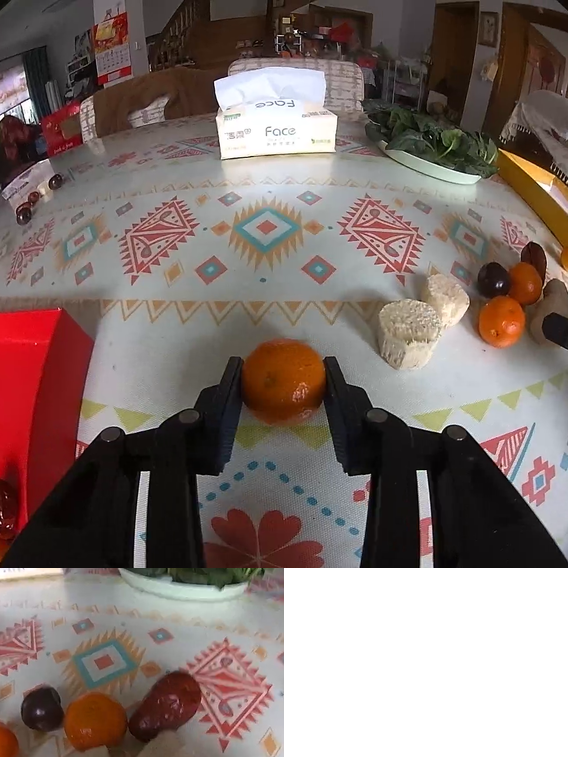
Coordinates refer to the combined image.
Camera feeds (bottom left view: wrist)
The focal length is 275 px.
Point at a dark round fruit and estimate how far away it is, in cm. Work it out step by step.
Location: (41, 708)
Edge pixels: (36, 687), (46, 732)
Size in the image = √((46 − 36)² + (732 − 687)²) = 46 px
Physical size ≈ 2.7 cm
Depth = focal length × physical size ÷ size in the image = 275 × 2.7 ÷ 46 = 16.1 cm
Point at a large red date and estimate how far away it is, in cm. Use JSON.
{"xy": [166, 704], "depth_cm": 14.0}
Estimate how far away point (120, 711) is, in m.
0.144
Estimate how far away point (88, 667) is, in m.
0.205
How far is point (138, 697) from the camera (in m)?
0.182
